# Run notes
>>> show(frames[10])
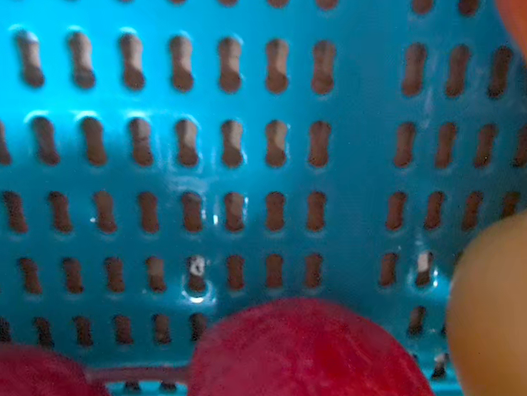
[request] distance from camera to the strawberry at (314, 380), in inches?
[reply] The camera sees the strawberry at (314, 380) at a depth of 2.9 inches.
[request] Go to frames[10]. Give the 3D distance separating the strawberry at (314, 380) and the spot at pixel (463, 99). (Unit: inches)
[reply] Between the strawberry at (314, 380) and the spot at pixel (463, 99), the distance is 2.4 inches.
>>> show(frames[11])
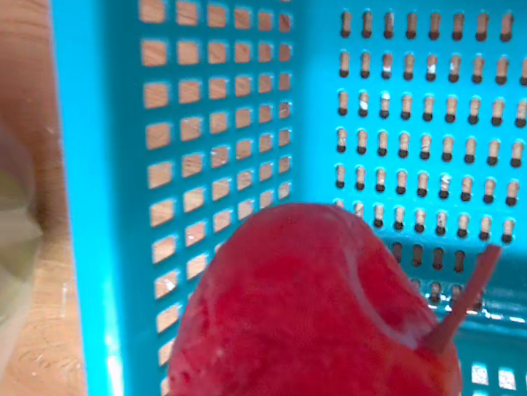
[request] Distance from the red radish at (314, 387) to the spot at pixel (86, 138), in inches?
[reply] The real-world distance between the spot at pixel (86, 138) and the red radish at (314, 387) is approximately 3.3 inches.
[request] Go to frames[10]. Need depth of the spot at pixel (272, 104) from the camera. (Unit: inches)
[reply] The spot at pixel (272, 104) appears at a camera distance of 3.8 inches.
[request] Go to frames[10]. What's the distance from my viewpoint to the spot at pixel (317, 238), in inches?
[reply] Seen from the camera, the spot at pixel (317, 238) lies at a depth of 4.3 inches.
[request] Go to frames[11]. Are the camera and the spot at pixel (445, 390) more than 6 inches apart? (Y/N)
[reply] N
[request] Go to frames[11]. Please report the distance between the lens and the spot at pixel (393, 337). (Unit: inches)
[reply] Relative to the camera, the spot at pixel (393, 337) sits at a depth of 3.0 inches.
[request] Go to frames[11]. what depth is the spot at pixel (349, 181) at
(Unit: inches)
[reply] Seen from the camera, the spot at pixel (349, 181) lies at a depth of 8.3 inches.
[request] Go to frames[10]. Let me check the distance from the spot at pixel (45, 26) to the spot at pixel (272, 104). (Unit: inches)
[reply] The segment joining the spot at pixel (45, 26) and the spot at pixel (272, 104) has a length of 1.7 inches.
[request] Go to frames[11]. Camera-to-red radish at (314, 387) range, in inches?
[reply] The red radish at (314, 387) appears at a camera distance of 2.8 inches.
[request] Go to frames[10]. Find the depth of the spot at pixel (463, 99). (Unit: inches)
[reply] The estimated depth of the spot at pixel (463, 99) from the camera is 3.7 inches.
